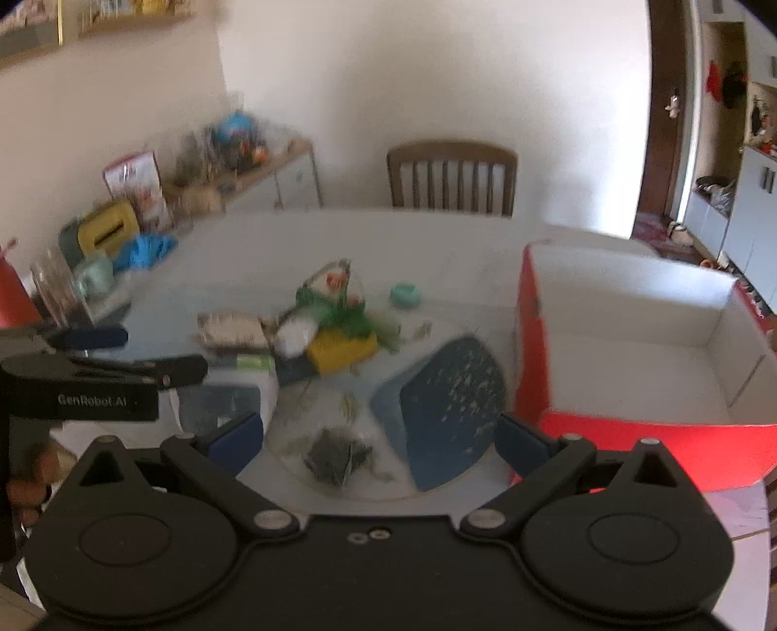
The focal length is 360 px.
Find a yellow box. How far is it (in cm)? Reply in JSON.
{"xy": [330, 351], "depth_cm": 37.1}
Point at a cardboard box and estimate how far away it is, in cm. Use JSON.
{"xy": [637, 347], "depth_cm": 35.4}
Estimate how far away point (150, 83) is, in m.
0.80
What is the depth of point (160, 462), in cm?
7.5
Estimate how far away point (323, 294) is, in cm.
40.7
